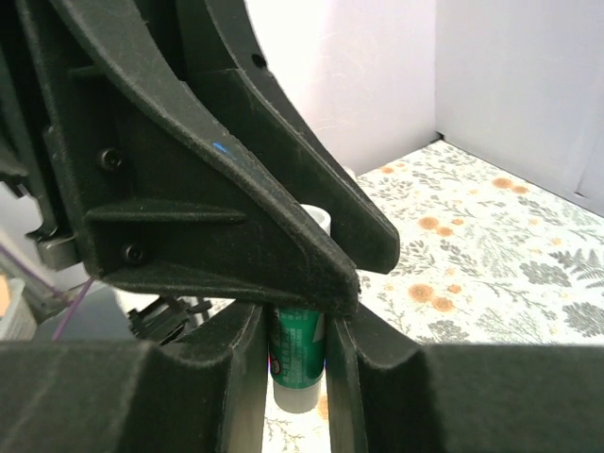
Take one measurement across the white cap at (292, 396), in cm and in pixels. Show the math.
Real size ≈ 1.6 cm
Opposite edges: (274, 397), (319, 396)
Apparent size = √((319 - 274)² + (397 - 396)²) = 45 px
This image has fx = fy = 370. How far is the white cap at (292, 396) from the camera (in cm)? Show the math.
Distance from the camera = focal length · real size / apparent size = 370 · 1.6 / 45 = 13.2 cm
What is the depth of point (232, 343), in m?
0.079
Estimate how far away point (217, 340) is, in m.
0.081
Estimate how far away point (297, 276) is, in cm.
9.3
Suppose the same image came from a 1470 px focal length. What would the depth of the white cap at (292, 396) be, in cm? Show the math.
Distance from the camera = focal length · real size / apparent size = 1470 · 1.6 / 45 = 52.3 cm
